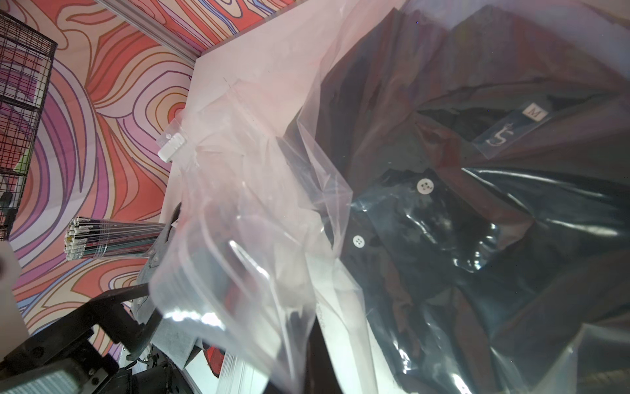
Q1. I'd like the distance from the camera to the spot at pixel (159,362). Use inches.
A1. 19.1

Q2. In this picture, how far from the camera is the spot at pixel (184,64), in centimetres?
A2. 71.9

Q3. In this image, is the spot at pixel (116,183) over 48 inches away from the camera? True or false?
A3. False.

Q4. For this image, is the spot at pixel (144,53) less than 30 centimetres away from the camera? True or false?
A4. False.

